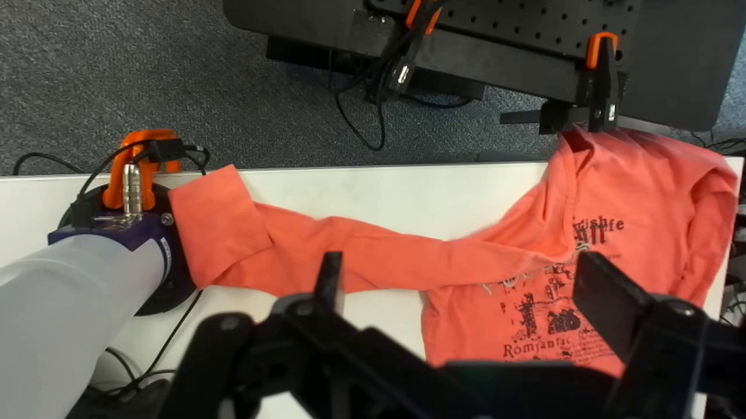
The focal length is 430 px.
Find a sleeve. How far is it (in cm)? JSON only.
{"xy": [373, 254], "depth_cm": 53.3}
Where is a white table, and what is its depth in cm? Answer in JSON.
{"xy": [378, 197], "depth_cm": 54.3}
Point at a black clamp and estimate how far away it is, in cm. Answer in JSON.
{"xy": [606, 82], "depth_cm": 47.8}
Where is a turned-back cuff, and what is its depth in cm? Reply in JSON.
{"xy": [221, 224], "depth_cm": 49.3}
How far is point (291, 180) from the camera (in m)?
0.520
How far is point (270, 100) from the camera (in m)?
1.242
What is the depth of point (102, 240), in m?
0.379
